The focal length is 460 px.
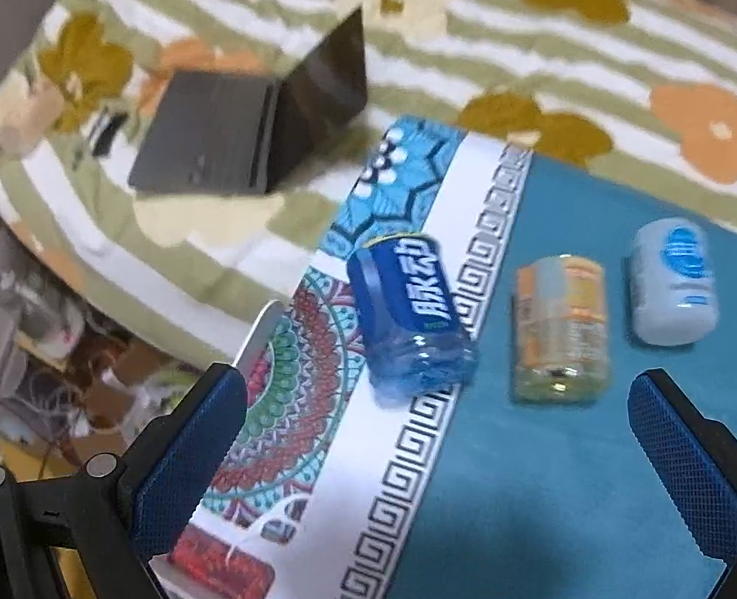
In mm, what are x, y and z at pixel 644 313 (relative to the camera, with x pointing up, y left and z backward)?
(-13, -178, -259)

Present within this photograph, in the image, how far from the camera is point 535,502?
25.2 centimetres

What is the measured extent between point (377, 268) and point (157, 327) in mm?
533

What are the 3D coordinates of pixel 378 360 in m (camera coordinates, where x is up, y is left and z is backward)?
(-0.034, -0.005, -0.254)

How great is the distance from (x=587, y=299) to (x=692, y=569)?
211 mm

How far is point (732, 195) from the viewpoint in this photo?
542 mm

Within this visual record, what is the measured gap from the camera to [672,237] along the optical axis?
0.255 m

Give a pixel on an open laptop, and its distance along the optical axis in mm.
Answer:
[255, 123], 676 mm

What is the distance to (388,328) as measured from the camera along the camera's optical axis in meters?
0.250

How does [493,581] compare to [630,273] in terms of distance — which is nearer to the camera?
[493,581]

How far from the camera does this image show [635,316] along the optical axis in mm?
270

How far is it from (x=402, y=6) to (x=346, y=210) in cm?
68.6

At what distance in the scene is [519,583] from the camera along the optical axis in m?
0.231

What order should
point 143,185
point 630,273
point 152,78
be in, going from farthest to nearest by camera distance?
point 152,78
point 143,185
point 630,273

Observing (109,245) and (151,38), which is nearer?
(109,245)

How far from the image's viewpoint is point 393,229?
0.342m

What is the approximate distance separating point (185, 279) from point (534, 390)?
0.504m

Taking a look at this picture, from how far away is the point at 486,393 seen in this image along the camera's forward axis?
285mm
